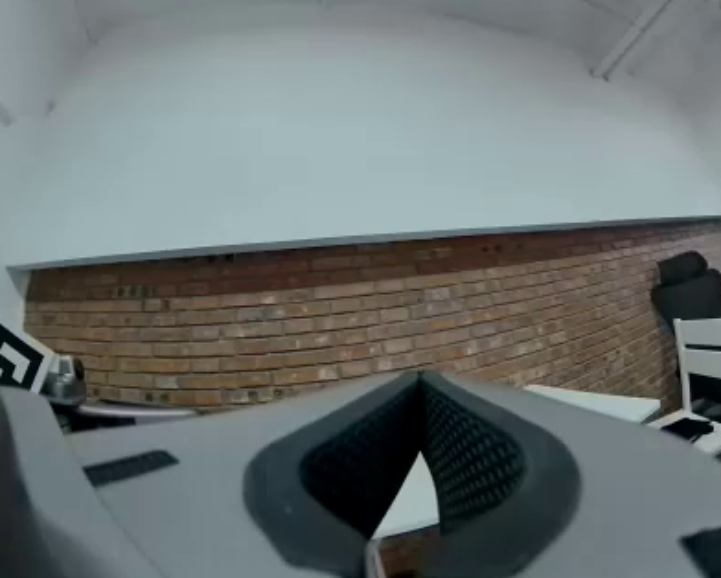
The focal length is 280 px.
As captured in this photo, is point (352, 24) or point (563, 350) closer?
point (563, 350)

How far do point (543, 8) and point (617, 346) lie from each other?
7.929ft

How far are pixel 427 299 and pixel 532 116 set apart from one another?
3.915 ft

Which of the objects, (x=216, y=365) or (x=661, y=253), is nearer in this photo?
(x=216, y=365)

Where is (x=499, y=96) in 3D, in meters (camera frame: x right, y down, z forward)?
(0.729, -1.057, 1.162)

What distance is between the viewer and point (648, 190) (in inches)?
42.94

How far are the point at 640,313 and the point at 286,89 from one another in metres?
2.21

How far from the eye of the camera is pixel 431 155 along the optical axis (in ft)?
3.48

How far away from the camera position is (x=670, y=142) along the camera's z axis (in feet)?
4.00

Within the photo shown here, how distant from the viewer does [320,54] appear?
115.1 centimetres

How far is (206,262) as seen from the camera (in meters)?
1.09

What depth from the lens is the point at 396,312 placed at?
1074mm

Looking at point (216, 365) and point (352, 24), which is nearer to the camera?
point (216, 365)

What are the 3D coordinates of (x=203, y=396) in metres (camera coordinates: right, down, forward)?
(-0.583, 0.401, 0.996)

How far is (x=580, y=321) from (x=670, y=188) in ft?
4.62

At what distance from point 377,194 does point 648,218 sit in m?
1.62

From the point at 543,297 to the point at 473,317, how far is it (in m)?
0.37

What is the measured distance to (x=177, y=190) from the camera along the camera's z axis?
0.99m

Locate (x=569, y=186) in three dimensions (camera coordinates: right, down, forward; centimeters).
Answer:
(102.9, -49.0, 106.2)

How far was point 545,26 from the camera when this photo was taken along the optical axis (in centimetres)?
124.0

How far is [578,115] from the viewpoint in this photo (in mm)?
1181
